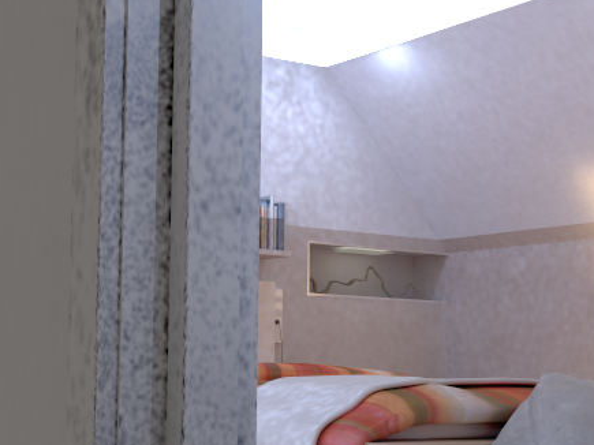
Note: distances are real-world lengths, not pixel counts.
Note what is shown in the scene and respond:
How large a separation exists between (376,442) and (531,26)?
10.7 feet

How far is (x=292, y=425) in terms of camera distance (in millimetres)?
3094

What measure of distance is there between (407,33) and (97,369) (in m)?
5.15

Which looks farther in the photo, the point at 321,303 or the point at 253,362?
the point at 321,303

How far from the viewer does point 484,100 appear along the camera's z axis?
6212 mm

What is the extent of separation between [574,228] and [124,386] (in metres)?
5.40

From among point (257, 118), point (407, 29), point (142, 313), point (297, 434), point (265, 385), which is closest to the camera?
point (142, 313)

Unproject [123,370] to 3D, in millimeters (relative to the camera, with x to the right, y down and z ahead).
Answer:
(-184, 158, 1273)

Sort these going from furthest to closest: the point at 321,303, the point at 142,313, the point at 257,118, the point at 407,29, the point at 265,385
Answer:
the point at 321,303 > the point at 407,29 > the point at 265,385 > the point at 257,118 > the point at 142,313

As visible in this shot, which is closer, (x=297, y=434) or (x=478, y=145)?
(x=297, y=434)

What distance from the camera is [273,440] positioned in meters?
3.11

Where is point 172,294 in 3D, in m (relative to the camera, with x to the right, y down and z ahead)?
(-0.14, 0.08, 1.31)

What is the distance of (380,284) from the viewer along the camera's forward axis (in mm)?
7279

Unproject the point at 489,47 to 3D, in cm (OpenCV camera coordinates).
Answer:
(91, -83, 596)

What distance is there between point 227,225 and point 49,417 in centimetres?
56

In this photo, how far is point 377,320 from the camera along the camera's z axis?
685 cm

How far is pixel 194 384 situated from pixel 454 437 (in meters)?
1.98

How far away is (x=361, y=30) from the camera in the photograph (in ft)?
21.1

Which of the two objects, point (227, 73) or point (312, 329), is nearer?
point (227, 73)

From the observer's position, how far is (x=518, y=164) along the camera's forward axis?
6.36 metres

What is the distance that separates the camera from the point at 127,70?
1.31 m

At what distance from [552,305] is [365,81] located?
1552 mm

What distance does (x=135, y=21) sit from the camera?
1323mm
